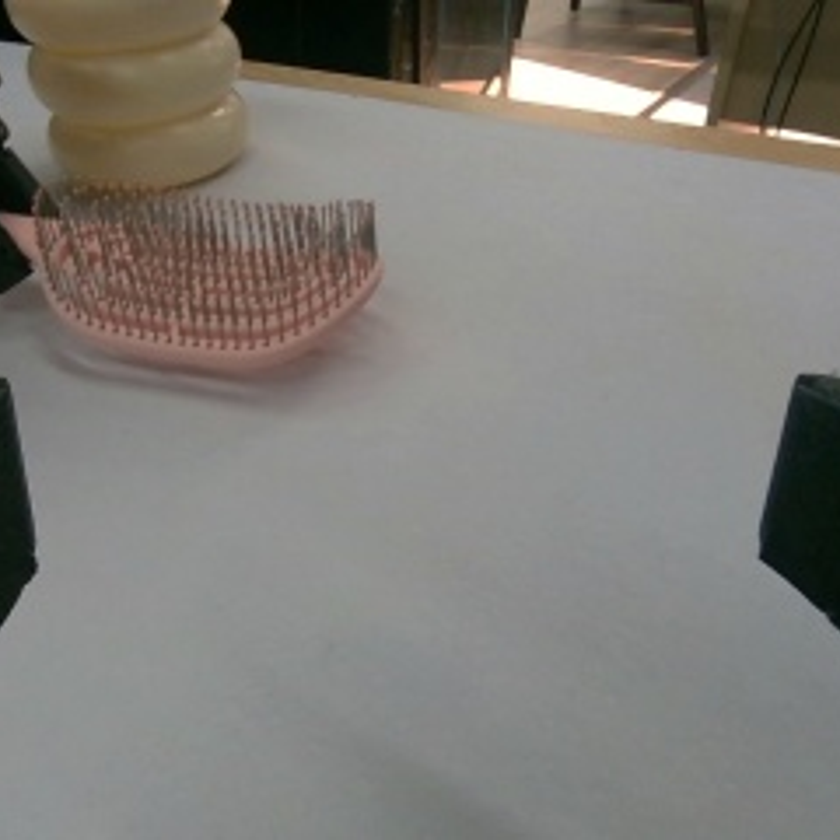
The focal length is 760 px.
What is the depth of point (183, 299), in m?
0.253
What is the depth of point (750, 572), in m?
0.177
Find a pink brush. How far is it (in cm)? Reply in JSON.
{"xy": [204, 278], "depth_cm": 25.4}
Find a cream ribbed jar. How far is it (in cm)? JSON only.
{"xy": [134, 89], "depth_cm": 34.4}
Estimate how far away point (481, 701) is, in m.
0.158
